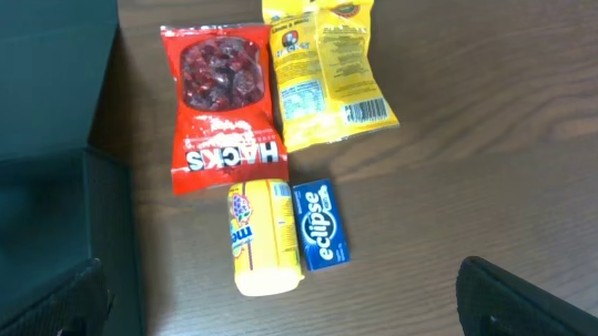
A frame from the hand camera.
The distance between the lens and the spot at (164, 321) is thirty-three centimetres.
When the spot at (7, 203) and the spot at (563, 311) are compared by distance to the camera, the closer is the spot at (563, 311).
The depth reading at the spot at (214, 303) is thirty-four centimetres.
